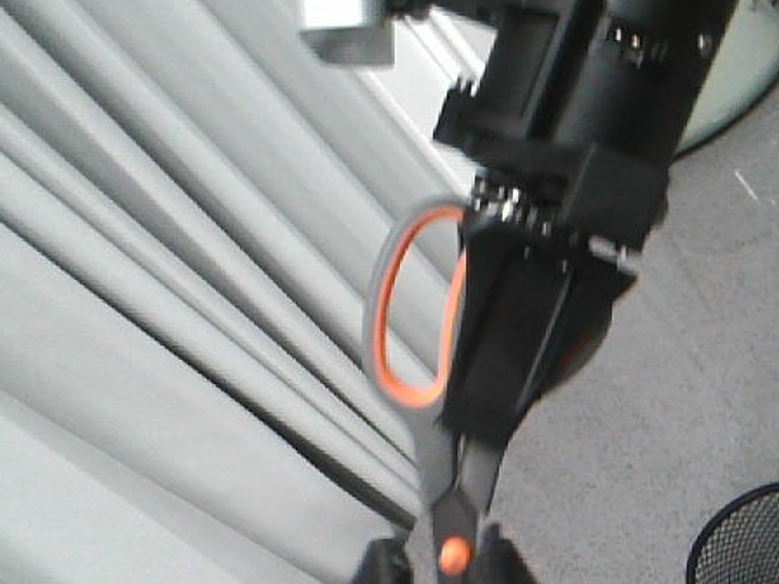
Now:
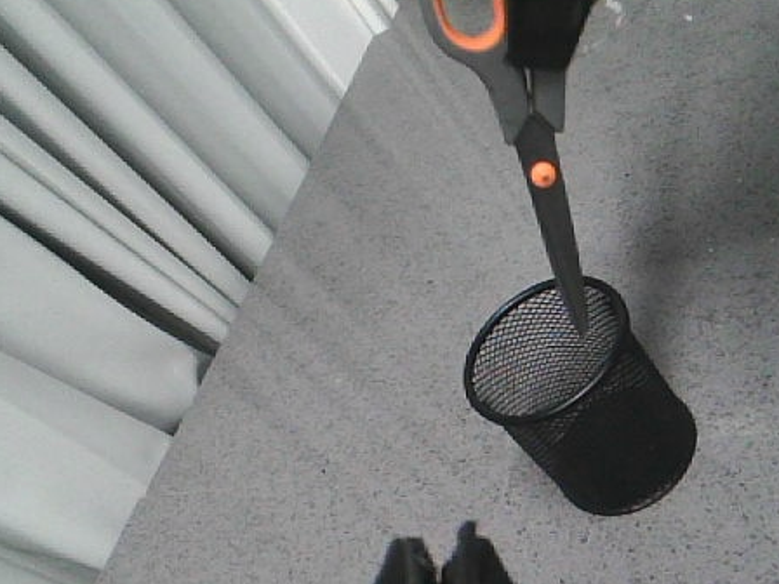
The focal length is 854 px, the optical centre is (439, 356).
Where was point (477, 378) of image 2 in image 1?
[700, 583]
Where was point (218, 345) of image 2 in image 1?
[414, 519]
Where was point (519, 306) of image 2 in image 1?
[740, 509]
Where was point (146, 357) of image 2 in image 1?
[350, 531]
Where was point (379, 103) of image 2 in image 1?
hidden
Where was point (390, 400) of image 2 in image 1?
out of view
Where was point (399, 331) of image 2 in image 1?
[599, 516]
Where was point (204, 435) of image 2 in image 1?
out of view
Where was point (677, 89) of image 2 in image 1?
out of view
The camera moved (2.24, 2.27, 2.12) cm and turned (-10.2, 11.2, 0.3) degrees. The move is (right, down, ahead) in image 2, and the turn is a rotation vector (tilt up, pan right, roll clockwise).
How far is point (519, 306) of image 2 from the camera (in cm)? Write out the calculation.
Same point in image 1: (740, 509)
Lens distortion: small
With the camera's turn undone = (740, 509) rotated by (10.2, -11.2, -0.3) degrees = (559, 350)
Parallax in y = 350 - 306 = 44 px
Pixels from centre = 350 - 356 = -6 px
Depth = (focal length * move down - pixels from centre * move ahead) / parallax = (854 * 2.27 - (-6) * 2.12) / 44 = (1938.58 - (-12.72)) / 44 = 1951.3 / 44 = 44.3 cm
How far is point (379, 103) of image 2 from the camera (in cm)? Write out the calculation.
Same point in image 1: hidden, so can't triangulate
Depth by eye ≈ 97.1 cm
